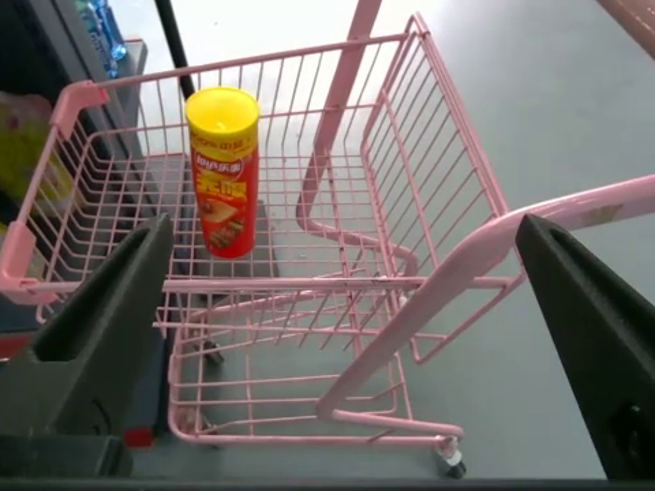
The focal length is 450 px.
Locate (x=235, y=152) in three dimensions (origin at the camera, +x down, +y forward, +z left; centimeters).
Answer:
(-8.6, 40.6, 8.6)

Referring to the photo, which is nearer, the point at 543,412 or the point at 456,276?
the point at 456,276

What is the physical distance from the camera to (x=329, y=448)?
0.951m

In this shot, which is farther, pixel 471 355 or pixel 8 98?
pixel 471 355

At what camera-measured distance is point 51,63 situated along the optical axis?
56.3 cm

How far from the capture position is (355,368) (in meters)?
0.480

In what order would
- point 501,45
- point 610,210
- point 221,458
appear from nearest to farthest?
point 610,210, point 221,458, point 501,45

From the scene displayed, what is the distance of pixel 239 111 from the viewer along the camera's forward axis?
0.399 meters

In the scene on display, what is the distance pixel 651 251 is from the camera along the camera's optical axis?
1.330 meters

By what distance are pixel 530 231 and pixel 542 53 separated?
2.309 meters

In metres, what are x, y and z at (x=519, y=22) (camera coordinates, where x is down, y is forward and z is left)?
(-1.098, 2.205, -0.939)

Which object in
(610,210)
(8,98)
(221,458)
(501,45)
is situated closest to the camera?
(610,210)

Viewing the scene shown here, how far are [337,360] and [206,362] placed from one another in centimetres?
31.9

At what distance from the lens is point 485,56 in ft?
6.605

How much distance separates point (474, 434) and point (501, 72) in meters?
1.561

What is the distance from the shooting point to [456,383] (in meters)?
1.070

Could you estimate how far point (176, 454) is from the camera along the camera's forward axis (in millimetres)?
930

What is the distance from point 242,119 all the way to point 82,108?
0.283 metres

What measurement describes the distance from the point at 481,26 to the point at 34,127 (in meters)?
2.161

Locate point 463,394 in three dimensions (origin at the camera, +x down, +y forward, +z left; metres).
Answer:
(0.353, 1.056, -0.317)

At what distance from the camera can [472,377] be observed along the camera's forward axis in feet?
3.548

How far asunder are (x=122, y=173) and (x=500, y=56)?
1901mm

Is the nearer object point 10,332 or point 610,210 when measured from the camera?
point 610,210
